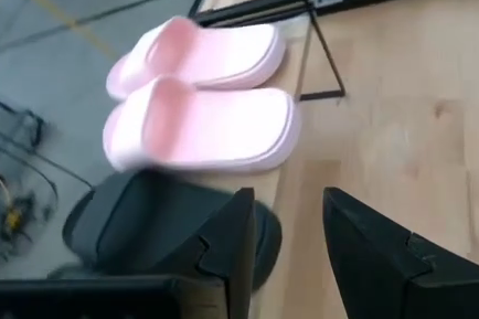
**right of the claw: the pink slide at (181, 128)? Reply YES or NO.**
NO

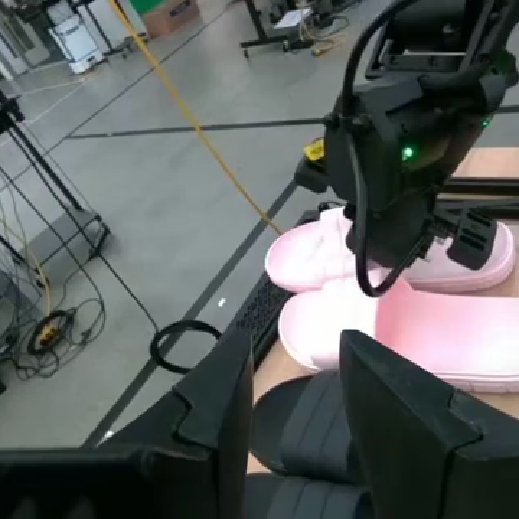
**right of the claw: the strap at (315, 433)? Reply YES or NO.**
YES

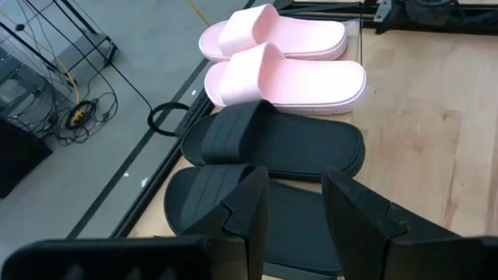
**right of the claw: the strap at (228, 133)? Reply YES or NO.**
NO

